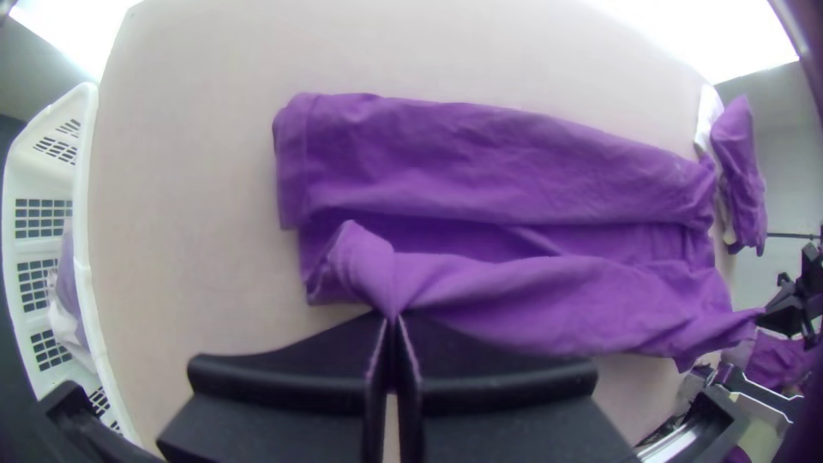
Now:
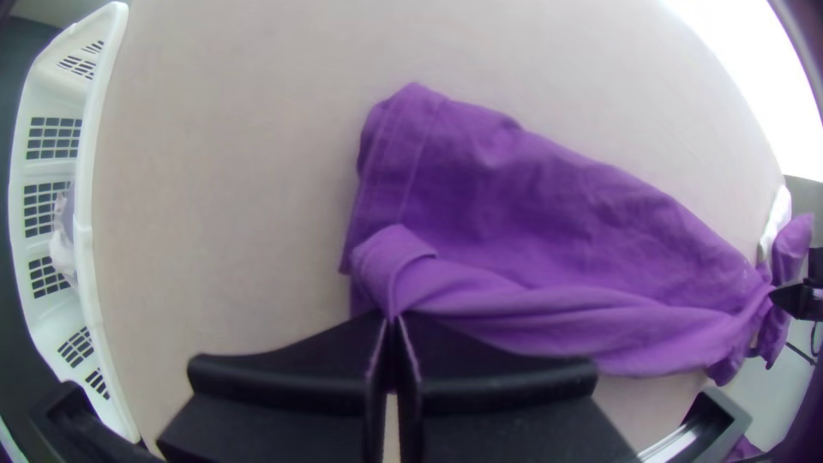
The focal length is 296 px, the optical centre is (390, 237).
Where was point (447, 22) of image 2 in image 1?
[324, 48]
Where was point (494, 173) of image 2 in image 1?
[361, 128]
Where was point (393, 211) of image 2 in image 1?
[301, 171]
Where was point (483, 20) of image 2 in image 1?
[350, 38]
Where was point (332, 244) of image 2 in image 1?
[273, 218]
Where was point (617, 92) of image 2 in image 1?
[471, 52]
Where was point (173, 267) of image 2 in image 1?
[162, 274]
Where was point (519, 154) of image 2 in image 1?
[377, 112]
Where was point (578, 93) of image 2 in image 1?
[433, 64]
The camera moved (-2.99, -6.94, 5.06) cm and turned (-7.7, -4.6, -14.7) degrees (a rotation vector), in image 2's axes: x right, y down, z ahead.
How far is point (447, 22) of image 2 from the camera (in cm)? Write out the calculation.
Same point in image 1: (324, 48)
Lens distortion: too large to triangulate
Depth by eye ≈ 14.8 cm
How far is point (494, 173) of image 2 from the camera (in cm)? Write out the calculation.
Same point in image 1: (361, 128)
Lens distortion: small
With the camera's turn undone = (361, 128) rotated by (7.7, 4.6, 14.7) degrees = (419, 80)
Disparity in y = 80 - 173 = -93 px
Pixels from centre = 80 - 237 = -157 px
Depth = (focal length · move down - pixels from centre · move ahead) / disparity = (296 · (-6.94) - (-157) · 5.06) / (-93) = (-2054.24 - (-794.42)) / (-93) = -1259.82 / (-93) = 13.5 cm
